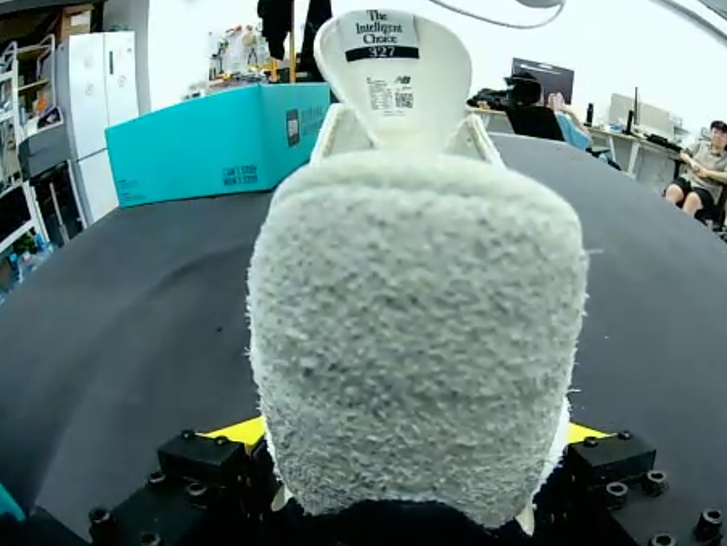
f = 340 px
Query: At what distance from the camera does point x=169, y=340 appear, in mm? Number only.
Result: 185
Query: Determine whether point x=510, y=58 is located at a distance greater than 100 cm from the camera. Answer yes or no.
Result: Yes.
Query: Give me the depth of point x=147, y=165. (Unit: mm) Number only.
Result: 417
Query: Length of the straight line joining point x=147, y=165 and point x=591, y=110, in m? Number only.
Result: 3.234
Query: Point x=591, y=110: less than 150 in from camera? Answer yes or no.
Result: Yes.
